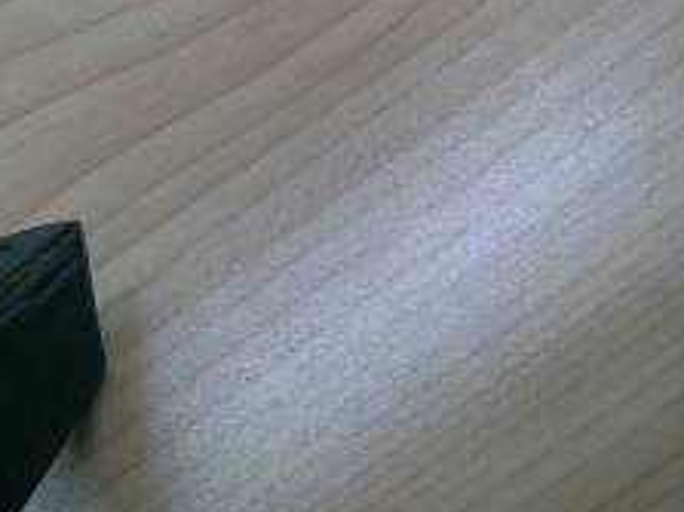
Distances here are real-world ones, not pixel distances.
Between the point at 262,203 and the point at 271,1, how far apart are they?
0.139ft

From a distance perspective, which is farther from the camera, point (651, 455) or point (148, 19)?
point (148, 19)

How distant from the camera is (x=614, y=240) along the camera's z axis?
10.5 cm

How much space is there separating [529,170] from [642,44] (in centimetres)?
3.6

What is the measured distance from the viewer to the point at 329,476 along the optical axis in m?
0.092

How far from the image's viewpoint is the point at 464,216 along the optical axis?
10.7 cm

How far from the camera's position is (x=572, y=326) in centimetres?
9.9

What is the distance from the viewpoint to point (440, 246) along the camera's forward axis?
0.105m

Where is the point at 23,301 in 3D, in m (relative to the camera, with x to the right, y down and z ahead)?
(-0.034, 0.005, 0.072)

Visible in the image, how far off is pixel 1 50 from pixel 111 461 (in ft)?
0.252

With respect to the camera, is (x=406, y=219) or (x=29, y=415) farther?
(x=406, y=219)

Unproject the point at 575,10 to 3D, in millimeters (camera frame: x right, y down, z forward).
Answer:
(44, -46, 123)

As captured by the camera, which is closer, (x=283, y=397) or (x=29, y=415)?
(x=29, y=415)

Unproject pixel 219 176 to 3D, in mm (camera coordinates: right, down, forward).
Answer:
(-20, -13, 111)

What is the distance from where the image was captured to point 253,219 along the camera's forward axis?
0.353ft

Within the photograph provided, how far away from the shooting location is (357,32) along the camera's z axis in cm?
12.2

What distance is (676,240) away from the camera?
0.104 metres

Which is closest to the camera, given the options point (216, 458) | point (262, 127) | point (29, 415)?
point (29, 415)

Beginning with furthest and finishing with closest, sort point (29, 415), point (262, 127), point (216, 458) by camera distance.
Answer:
point (262, 127), point (216, 458), point (29, 415)

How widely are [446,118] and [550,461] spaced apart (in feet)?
0.192

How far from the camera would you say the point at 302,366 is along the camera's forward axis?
0.098 meters

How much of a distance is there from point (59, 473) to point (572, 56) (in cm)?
10.8
